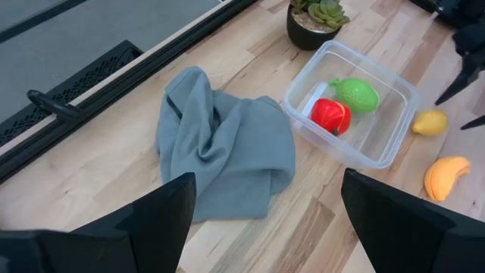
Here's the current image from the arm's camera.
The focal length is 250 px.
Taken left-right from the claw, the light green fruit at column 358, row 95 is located 16.9 centimetres to the right.
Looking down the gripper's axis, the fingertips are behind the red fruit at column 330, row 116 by 24.6 centimetres.
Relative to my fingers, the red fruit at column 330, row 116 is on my right.
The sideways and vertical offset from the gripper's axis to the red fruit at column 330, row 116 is 11.2 centimetres to the right and 3.4 centimetres down.
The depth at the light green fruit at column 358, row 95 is 39.1 centimetres.
